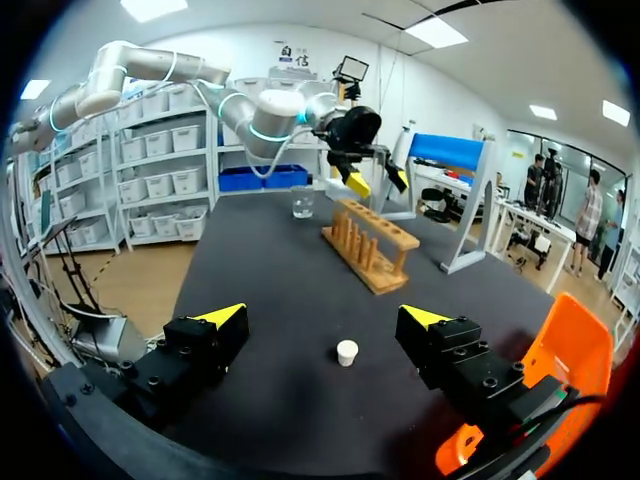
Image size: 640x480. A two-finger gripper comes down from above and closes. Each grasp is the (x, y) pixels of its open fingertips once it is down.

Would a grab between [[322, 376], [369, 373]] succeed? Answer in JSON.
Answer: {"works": false, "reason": "slips"}

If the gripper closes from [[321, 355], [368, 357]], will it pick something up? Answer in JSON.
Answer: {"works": true}

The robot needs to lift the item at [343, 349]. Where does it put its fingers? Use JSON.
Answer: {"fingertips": [[326, 358], [364, 358]]}

